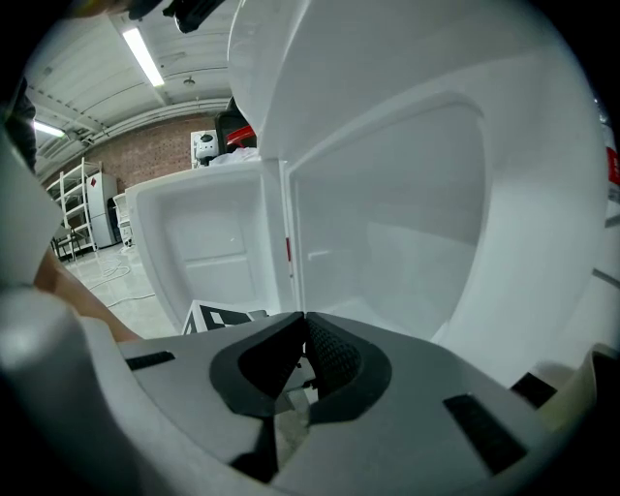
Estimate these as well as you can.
how far pixel x=334, y=209 from pixel x=191, y=239
A. 40.3cm
B. 28.1cm
Answer: B
Please tell me the depth of pixel x=256, y=251 as seen from the camera.
A. 45.9cm
B. 28.5cm
Answer: B
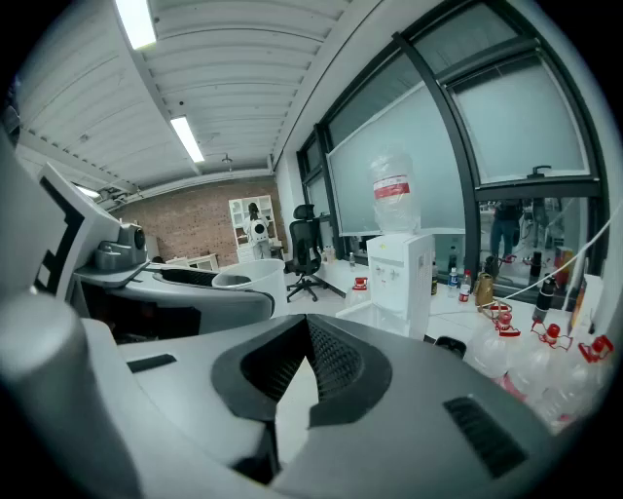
how far pixel x=388, y=172 from pixel x=196, y=183
A. 383.7cm
B. 786.4cm
C. 1611.6cm
Answer: A
Please tell me the depth of pixel x=313, y=182 as seen from the camera.
A. 259.2cm
B. 472.1cm
Answer: A
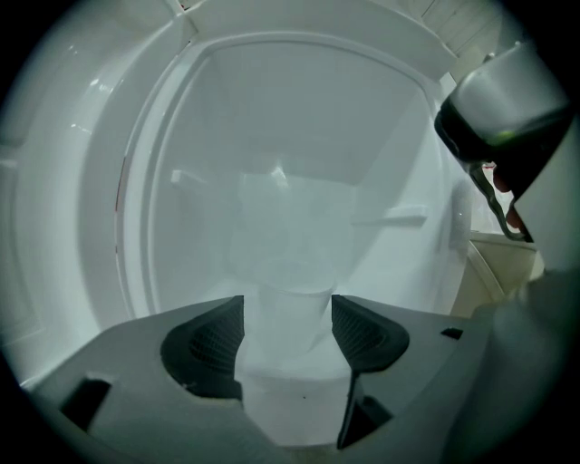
how far pixel x=262, y=250 from pixel x=287, y=213
A. 7.8cm
B. 14.9cm
C. 4.1cm
D. 2.2cm
Answer: A
Please tell me the depth of pixel x=280, y=172 as seen from the camera.
A. 189.9cm
B. 93.4cm
C. 22.6cm
D. 46.0cm
Answer: C
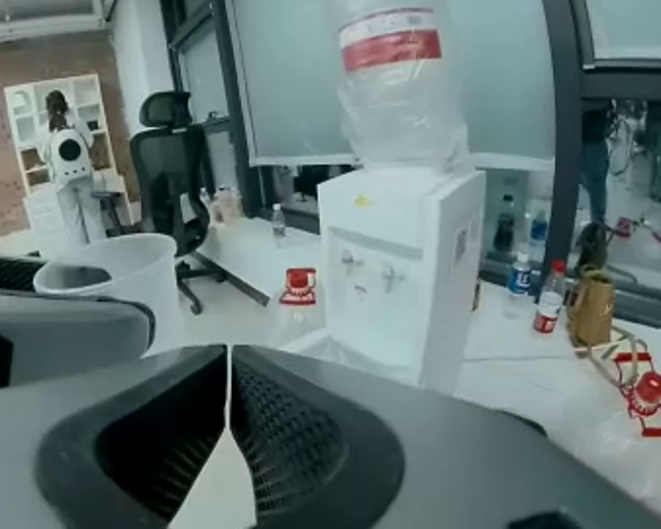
how far pixel x=193, y=145 from pixel x=428, y=310
A. 299.8cm
B. 138.7cm
Answer: B
Please tell me the depth of pixel x=142, y=57 as seen from the camera.
A. 263.1cm
B. 171.7cm
Answer: B
